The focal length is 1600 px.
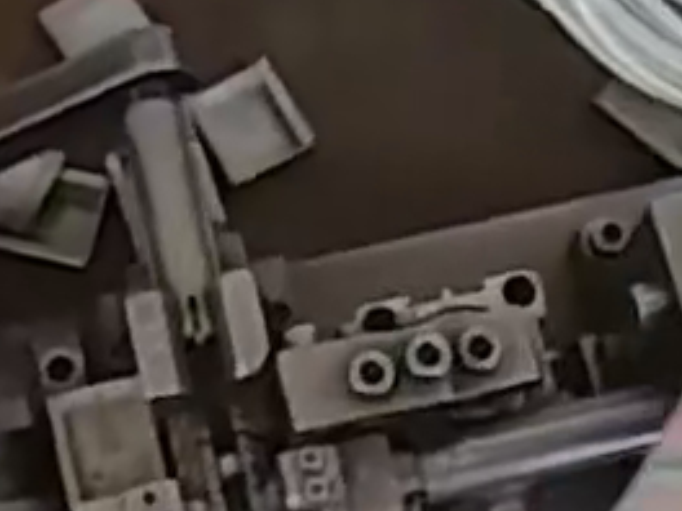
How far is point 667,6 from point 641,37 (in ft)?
0.035

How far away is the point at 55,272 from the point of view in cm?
45.2

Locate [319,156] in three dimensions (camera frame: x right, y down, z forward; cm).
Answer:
(-0.6, -2.7, 44.4)

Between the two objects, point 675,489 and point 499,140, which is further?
point 499,140

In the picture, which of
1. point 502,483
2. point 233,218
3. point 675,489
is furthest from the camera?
point 233,218

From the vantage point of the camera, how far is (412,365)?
33.7 centimetres

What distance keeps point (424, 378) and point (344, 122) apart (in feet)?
0.418

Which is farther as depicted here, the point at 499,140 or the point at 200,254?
the point at 499,140

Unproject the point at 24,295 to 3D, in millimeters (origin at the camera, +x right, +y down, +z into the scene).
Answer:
(-89, 11, 446)

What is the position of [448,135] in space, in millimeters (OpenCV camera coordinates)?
(30, -33, 447)

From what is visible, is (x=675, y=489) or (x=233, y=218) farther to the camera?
(x=233, y=218)

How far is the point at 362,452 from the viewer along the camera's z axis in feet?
1.139

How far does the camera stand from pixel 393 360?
0.338m

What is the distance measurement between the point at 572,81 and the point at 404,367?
0.142 meters

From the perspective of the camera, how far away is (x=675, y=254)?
0.344 meters

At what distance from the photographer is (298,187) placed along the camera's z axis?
44.1cm

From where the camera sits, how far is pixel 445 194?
0.442 m

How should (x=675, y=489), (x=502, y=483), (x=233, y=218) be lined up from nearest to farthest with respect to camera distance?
1. (x=675, y=489)
2. (x=502, y=483)
3. (x=233, y=218)

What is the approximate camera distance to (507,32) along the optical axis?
1.487 feet

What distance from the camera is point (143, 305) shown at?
0.352 metres

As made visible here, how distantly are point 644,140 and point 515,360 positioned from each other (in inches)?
4.54

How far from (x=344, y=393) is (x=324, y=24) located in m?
0.152

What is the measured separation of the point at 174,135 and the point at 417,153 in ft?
0.302
